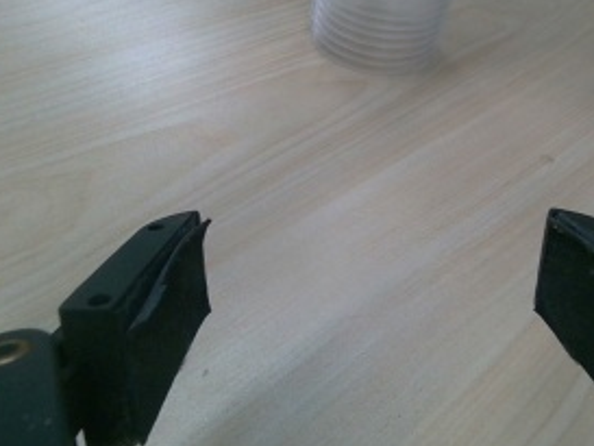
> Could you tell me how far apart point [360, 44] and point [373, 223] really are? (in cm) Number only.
10.1
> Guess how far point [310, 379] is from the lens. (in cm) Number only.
14.5
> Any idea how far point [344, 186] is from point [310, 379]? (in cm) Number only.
8.0
